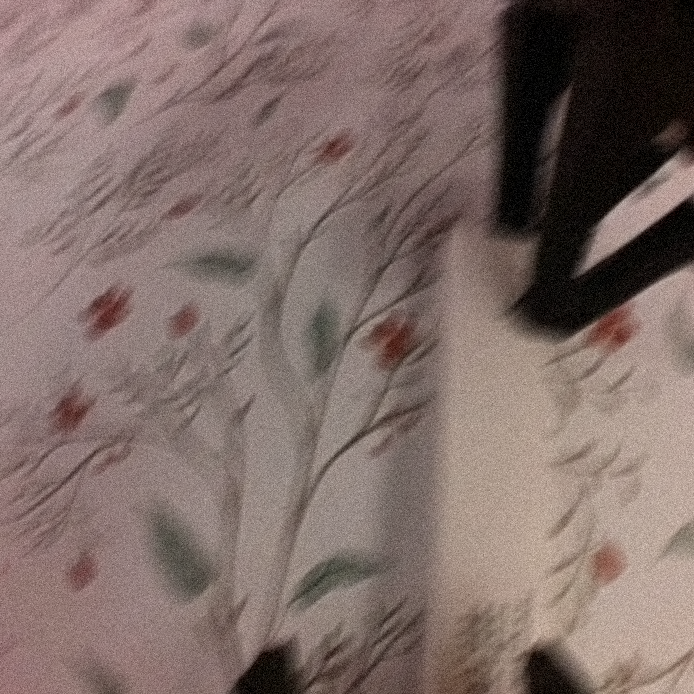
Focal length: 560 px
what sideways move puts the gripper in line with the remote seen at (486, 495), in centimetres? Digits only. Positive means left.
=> -1.8
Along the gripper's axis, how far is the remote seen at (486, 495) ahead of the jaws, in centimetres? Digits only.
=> 4.2
